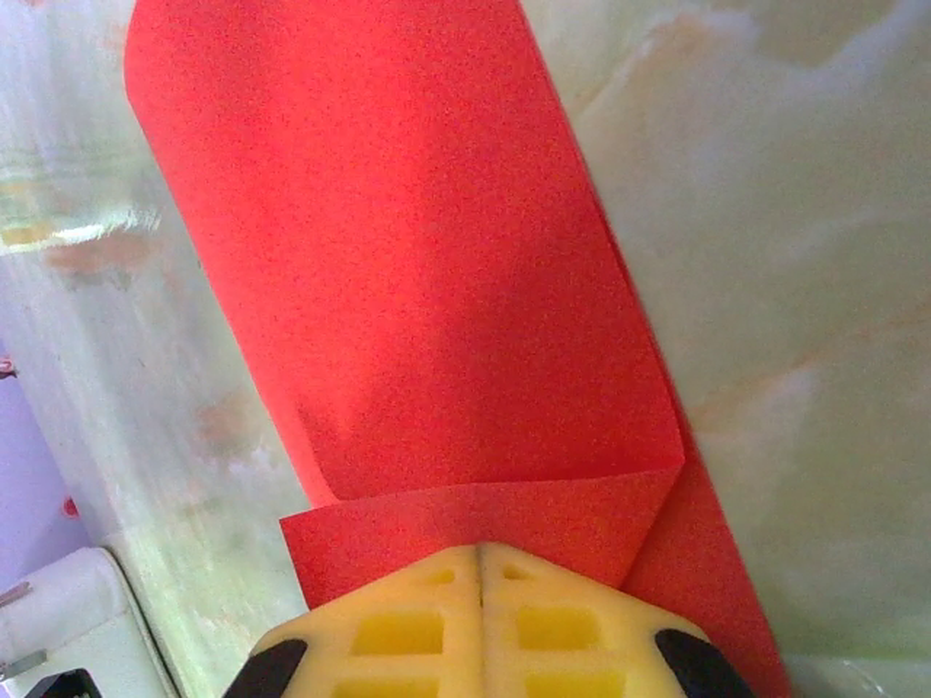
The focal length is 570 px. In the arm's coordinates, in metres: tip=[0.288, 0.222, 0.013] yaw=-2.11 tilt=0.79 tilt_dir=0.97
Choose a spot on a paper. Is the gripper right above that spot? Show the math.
Paper: at (409, 291)
Where the gripper would land: (489, 564)
Gap right in the image ≈ -0.014 m
Gap up in the image ≈ 0.045 m
Image right, in the arm's axes = (cos(yaw), sin(yaw)) = (cos(-2.11), sin(-2.11)) = (-0.513, -0.858)
Image up, in the arm's axes = (-sin(yaw), cos(yaw)) = (0.858, -0.513)
Move = gap right * image right + gap up * image up = -0.014 * (-0.513, -0.858) + 0.045 * (0.858, -0.513) = (0.046, -0.011) m
Target = tip + move = (0.288, 0.222) + (0.046, -0.011) = (0.334, 0.211) m
Distance to move = sqrt(0.046^2 + (-0.011)^2) = 0.047 m
Lined up (within 0.02 m)? 0.047 >= 0.02, so no
